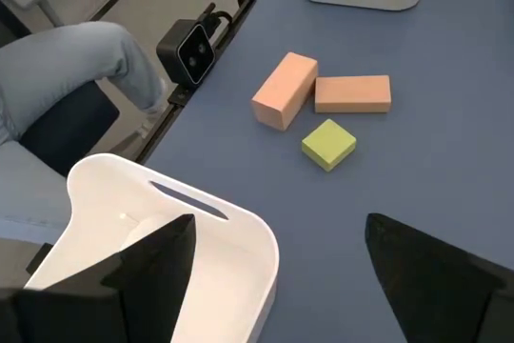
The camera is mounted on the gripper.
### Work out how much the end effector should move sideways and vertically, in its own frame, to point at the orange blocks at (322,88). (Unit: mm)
right 50mm, then up 32mm

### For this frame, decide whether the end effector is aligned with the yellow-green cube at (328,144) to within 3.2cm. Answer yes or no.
no

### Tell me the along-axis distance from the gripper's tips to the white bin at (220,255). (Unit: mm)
91mm

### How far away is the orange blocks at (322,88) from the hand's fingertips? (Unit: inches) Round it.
7in

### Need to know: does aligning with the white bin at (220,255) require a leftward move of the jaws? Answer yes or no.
yes

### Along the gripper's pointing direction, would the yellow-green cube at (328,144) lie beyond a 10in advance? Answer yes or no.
no

